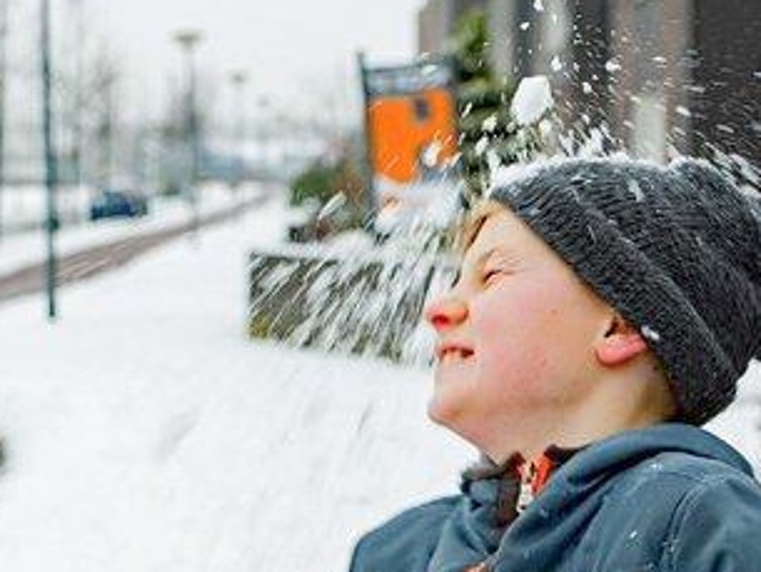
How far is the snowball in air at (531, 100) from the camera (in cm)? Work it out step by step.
Opposite edges: (531, 76), (531, 125)
Real size ≈ 4.7 cm
Size in the image = 125 - 76 = 49 px
Focal length ≈ 2230 px
Distance = focal length × real size / size in the image = 2230 × 4.7 / 49 = 213.9 cm
